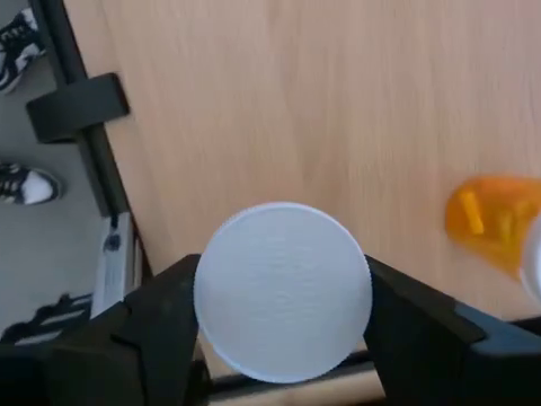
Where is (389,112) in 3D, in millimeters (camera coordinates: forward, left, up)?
(170, -54, 41)

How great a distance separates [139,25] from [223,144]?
67 millimetres

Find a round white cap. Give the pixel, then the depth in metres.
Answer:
[282, 290], 0.093 metres

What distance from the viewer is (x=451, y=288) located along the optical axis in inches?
7.27

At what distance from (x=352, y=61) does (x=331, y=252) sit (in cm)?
10.8

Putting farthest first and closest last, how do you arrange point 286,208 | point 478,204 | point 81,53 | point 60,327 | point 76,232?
point 76,232 → point 60,327 → point 81,53 → point 478,204 → point 286,208

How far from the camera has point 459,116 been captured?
170 mm

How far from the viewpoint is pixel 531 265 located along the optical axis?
11.6 cm

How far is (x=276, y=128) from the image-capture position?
172 mm

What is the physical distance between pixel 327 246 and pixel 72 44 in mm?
191

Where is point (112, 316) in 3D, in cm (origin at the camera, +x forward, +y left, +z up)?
(6.5, 2.9, -2.1)

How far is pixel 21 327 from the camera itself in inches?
13.92

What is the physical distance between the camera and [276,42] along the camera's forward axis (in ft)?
0.54

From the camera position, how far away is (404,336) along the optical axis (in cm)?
7.9

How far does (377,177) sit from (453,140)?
38 mm

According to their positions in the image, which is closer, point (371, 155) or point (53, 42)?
point (371, 155)

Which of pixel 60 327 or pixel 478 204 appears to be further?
pixel 60 327

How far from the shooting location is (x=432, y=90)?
168 millimetres
